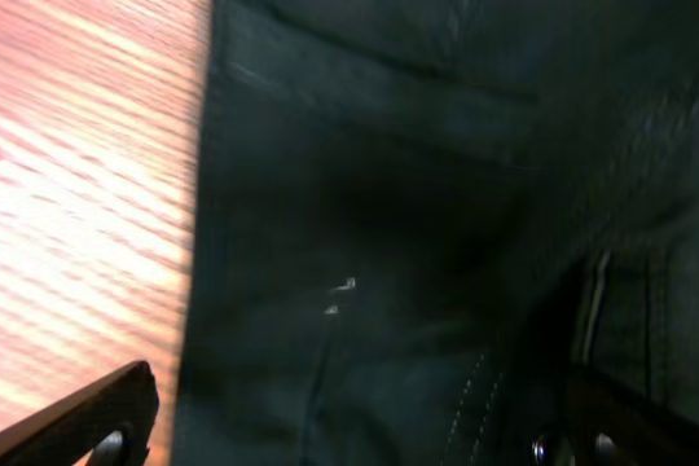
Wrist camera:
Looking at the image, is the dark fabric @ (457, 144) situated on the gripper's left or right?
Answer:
right
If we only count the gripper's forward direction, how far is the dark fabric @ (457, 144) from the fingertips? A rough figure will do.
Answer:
4 cm
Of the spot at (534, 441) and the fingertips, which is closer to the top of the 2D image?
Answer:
the fingertips
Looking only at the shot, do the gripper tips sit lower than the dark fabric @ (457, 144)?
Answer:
yes
